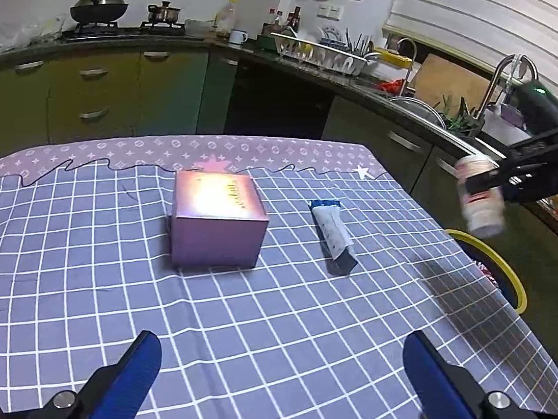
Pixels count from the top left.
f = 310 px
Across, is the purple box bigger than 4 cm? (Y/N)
Y
